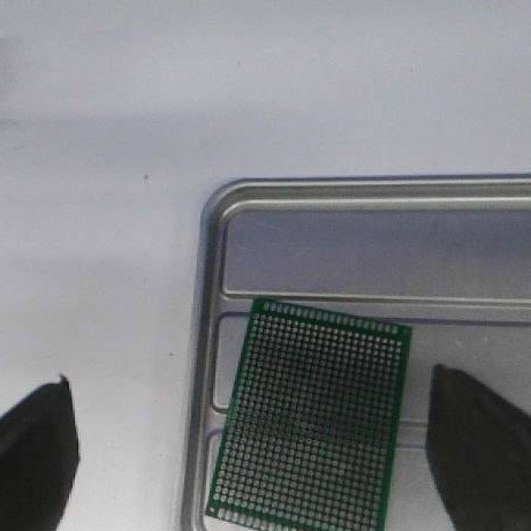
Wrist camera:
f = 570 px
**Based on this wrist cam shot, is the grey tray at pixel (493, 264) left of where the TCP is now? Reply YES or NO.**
NO.

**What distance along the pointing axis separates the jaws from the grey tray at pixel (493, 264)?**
10.4 cm.

